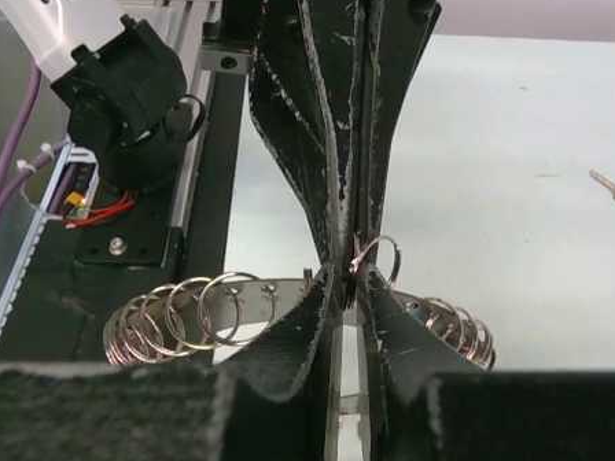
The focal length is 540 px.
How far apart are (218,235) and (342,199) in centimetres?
34.8

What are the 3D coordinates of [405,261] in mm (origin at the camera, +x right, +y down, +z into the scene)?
(86, 27, 464)

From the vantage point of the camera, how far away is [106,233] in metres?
0.470

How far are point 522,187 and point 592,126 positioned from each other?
138mm

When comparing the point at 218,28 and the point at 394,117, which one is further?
the point at 218,28

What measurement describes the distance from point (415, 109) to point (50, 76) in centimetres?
35.7

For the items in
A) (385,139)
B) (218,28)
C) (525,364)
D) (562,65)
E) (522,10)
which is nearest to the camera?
(385,139)

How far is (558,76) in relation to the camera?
62.2 centimetres

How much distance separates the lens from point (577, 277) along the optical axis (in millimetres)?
453

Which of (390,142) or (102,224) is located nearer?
(390,142)

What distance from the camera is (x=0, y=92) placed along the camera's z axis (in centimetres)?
59.2

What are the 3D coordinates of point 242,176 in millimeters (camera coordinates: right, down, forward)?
(-62, -52, 523)

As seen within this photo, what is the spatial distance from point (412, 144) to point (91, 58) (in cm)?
31.1

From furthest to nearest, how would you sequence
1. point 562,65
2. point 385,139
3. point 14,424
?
1. point 562,65
2. point 385,139
3. point 14,424

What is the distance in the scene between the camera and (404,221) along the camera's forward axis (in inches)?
19.26

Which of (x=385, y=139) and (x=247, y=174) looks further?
(x=247, y=174)

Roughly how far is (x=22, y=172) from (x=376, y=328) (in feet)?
1.640

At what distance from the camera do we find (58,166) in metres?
0.530

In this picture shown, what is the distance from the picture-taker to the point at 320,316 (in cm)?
10.1

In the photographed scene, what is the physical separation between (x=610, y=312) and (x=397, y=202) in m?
0.207

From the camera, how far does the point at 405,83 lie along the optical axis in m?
0.152

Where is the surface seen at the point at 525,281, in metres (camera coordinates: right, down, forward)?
(0.188, 0.045, 0.451)

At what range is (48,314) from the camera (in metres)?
0.431
